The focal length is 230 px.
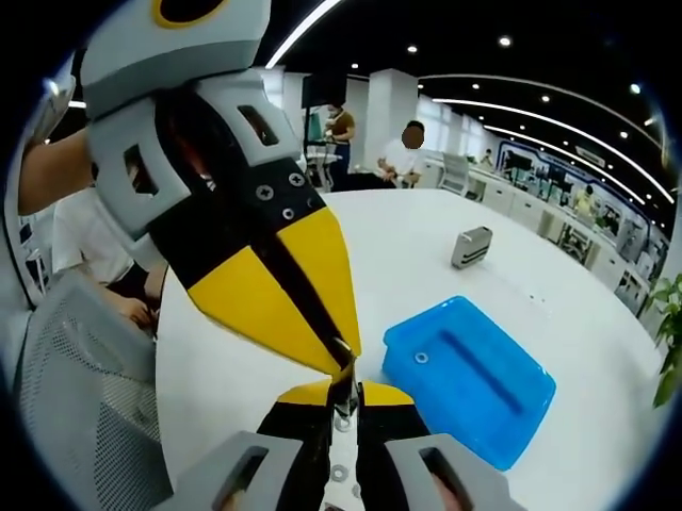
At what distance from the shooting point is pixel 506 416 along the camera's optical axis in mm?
153

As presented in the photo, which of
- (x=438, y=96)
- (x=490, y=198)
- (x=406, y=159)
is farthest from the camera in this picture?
(x=438, y=96)

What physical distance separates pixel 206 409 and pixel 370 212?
58.0cm

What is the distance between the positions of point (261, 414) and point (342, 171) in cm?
241.9

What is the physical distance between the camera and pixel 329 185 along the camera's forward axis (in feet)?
7.359

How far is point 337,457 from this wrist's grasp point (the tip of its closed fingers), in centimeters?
9.4

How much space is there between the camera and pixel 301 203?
0.065m

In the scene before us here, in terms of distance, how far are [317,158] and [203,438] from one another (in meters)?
2.096

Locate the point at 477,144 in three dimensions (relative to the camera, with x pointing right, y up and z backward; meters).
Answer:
(3.554, 3.365, -4.475)

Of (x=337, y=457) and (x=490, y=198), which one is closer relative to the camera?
(x=337, y=457)

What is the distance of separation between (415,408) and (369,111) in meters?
4.124

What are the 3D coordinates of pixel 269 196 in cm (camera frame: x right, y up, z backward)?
(-2.2, 2.2, -6.2)

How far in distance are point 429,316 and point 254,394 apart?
0.635 ft

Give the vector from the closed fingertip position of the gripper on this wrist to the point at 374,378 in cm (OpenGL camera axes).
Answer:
(2.7, -4.7, -8.3)

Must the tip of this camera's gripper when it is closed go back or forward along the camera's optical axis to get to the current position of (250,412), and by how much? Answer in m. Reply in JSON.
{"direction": "forward", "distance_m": 0.040}

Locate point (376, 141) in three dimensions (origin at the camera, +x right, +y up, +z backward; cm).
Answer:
(54.3, 213.8, -322.7)

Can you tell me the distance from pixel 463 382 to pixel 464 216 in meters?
0.633

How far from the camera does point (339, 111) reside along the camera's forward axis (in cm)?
185.3

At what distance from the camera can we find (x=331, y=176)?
2.281 meters

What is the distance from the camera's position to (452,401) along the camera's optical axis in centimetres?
18.0

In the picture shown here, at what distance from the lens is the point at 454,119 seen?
4.023 meters

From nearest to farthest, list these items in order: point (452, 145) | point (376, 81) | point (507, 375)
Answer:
point (507, 375)
point (376, 81)
point (452, 145)

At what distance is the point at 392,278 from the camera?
1.165ft

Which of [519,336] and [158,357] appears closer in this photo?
[158,357]

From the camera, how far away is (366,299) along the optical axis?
0.309 meters

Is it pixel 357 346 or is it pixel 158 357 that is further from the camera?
pixel 158 357

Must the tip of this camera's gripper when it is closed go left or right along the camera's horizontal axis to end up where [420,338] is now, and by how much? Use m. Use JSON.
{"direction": "right", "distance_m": 0.082}
